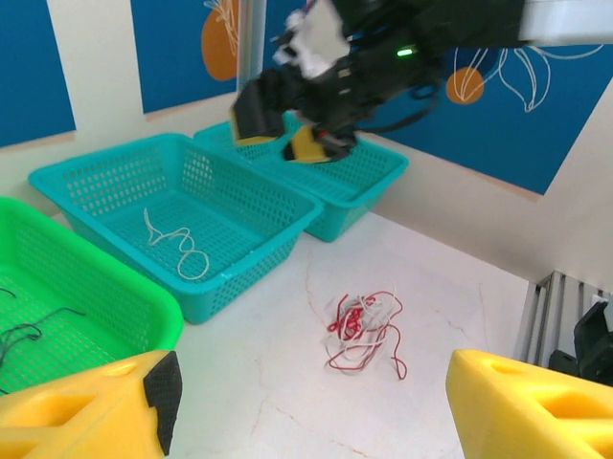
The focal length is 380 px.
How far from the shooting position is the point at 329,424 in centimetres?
39.6

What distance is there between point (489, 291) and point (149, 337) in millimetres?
509

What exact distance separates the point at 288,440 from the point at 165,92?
0.625 metres

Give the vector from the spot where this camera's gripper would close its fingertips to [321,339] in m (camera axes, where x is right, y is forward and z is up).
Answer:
(0.017, 0.390, -0.108)

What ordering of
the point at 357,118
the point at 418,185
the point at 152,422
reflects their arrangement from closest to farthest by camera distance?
the point at 152,422
the point at 357,118
the point at 418,185

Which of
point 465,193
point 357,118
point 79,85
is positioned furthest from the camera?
point 465,193

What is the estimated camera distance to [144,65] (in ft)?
2.116

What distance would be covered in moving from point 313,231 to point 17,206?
1.372 feet

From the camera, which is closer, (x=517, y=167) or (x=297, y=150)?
(x=297, y=150)

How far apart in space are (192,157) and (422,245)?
44.4cm

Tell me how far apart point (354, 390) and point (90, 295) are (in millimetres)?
326

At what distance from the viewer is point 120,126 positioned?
0.654m

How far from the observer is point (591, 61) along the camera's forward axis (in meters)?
0.533

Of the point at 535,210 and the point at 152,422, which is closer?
the point at 152,422

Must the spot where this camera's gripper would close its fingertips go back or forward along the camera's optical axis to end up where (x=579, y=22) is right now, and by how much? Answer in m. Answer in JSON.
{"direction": "forward", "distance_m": 0.156}

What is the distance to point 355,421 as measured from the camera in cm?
40.2

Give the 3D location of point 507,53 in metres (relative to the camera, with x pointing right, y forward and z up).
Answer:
(0.313, 0.583, 0.276)

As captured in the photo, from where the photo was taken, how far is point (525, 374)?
7.5cm

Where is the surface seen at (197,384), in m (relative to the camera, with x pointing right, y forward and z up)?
(-0.120, 0.412, -0.172)

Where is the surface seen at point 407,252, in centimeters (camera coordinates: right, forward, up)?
(17.6, 66.1, -4.2)

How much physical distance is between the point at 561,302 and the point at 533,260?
10.1cm

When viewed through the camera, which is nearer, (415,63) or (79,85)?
(415,63)

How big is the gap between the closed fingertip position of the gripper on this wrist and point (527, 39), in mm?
283

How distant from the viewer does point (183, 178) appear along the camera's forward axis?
0.698 meters

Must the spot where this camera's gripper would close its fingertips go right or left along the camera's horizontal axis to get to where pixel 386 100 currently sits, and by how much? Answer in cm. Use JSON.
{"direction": "right", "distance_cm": 7.0}

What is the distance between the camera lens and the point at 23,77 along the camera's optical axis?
50.6 centimetres

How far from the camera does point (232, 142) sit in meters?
0.778
